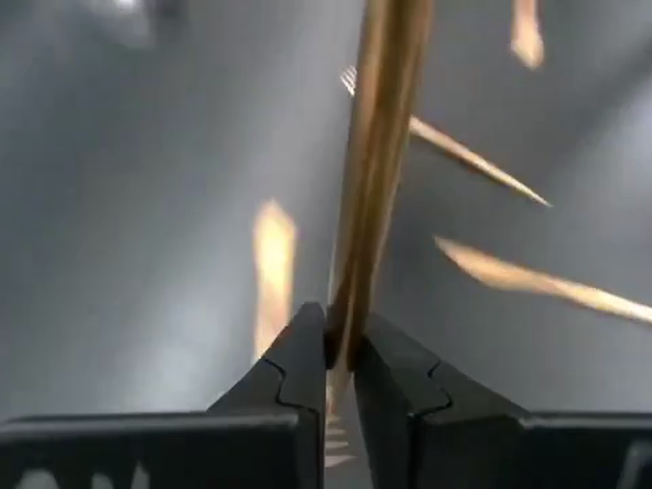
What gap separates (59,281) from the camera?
12.50 inches

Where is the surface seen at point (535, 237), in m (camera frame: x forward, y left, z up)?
(0.375, -0.173, 0.006)

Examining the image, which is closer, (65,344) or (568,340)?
(65,344)

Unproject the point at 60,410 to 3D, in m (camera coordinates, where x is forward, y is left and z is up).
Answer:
(0.285, 0.181, -0.113)

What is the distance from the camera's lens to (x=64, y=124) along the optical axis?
369 mm

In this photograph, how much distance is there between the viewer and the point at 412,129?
403 mm

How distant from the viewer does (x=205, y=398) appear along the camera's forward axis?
299 mm

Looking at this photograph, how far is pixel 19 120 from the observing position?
0.366 m

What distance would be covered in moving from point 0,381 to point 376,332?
31.7 centimetres

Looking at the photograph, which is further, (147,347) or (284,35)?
(284,35)

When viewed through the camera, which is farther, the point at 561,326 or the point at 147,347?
the point at 561,326

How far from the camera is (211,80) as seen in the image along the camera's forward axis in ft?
1.317

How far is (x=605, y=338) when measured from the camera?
34.8 cm

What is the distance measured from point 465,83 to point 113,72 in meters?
0.331

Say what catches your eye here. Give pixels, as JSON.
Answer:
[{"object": "gold knife", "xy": [375, 150]}]

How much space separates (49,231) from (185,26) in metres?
0.237

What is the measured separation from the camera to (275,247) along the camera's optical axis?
13.64 inches

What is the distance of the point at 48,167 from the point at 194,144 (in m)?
0.123
